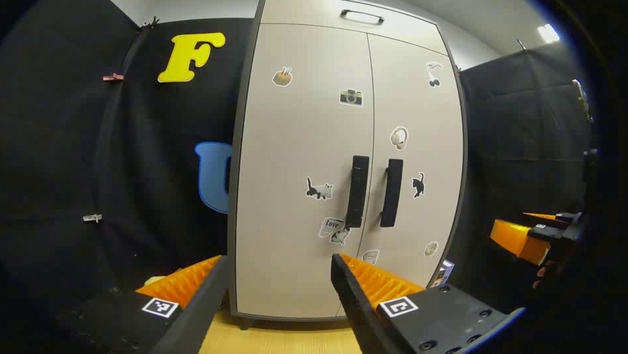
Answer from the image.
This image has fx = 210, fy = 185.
Tell me how far into the scene the spot at (172, 49) sits, measured from the camera. Give it in centimetres. Reply in plain English. -> In camera coordinates, the spot at (172, 49) has a depth of 61.9cm.
How far back from the lens is the spot at (258, 160) (centimetres)? Reply in plain English. -> The distance from the camera to the spot at (258, 160) comes out to 37.2cm.
Could you estimate how far the spot at (430, 213) is from the camera (centimetres)? Reply in plain English. -> The camera is separated from the spot at (430, 213) by 42.3cm.
Depth to the spot at (264, 143), please. Give it in centimetres. Reply in plain English. -> The camera is separated from the spot at (264, 143) by 37.0cm.
Distance from camera: which is greater, the spot at (366, 219) or the spot at (169, 182)? Reply in plain English. -> As for the spot at (366, 219) and the spot at (169, 182), the farther away is the spot at (169, 182).
